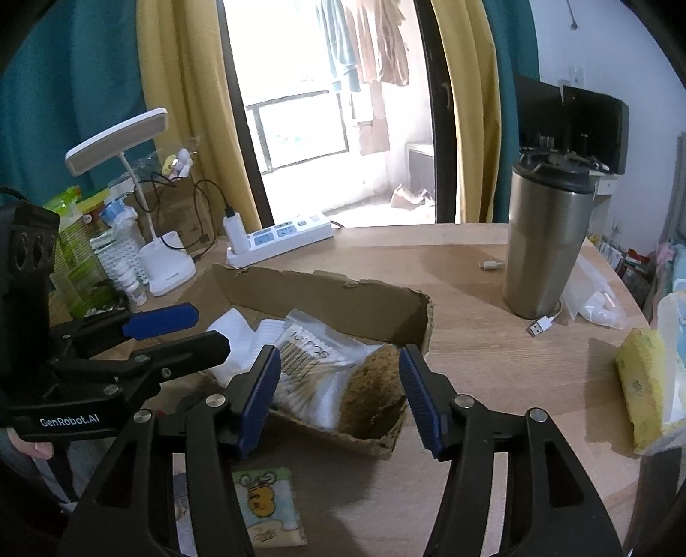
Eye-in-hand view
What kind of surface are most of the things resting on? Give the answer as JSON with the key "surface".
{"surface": "wooden table"}
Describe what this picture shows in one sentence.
Black gripper jaws with blue pads reach toward an open cardboard box holding plastic-wrapped items and a brown fuzzy object, in a room with teal and yellow curtains.
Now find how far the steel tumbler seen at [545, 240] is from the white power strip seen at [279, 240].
0.379 m
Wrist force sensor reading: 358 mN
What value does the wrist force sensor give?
358 mN
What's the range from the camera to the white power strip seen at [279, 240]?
0.431 m
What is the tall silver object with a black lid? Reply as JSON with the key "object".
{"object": "tumbler"}
